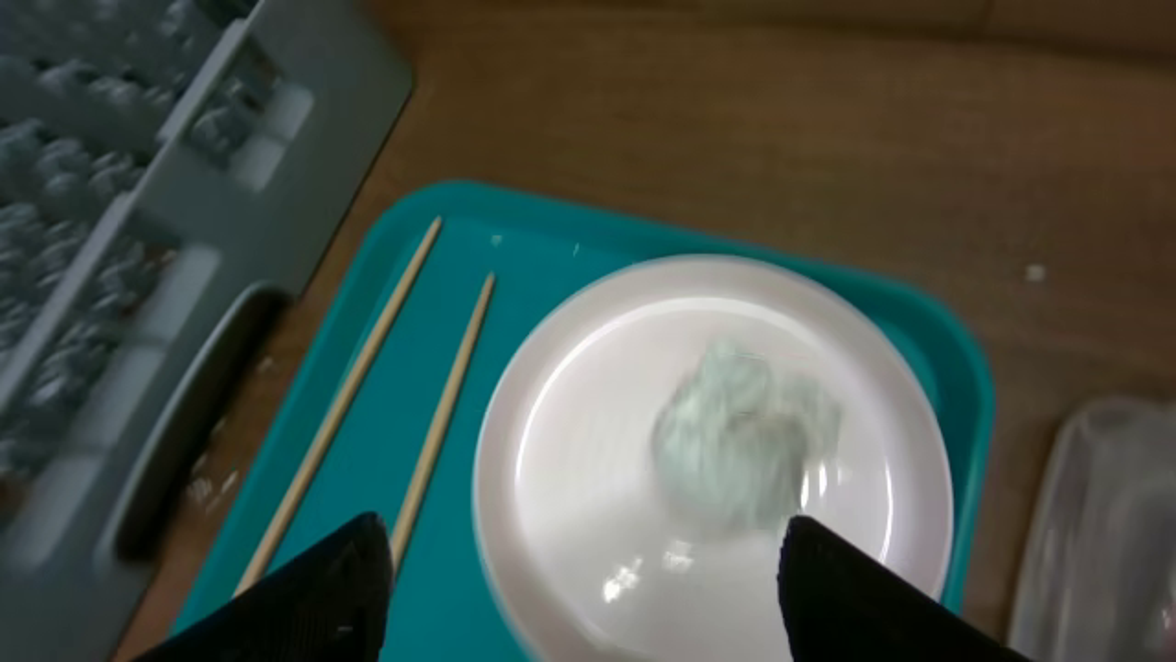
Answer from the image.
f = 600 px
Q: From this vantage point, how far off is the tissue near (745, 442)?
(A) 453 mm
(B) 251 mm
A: (B) 251 mm
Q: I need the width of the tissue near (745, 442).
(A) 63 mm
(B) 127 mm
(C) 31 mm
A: (A) 63 mm
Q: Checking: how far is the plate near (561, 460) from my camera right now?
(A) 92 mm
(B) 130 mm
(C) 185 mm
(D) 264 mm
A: (D) 264 mm
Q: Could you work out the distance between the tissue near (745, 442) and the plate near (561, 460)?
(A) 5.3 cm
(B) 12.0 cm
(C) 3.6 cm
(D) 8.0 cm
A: (D) 8.0 cm
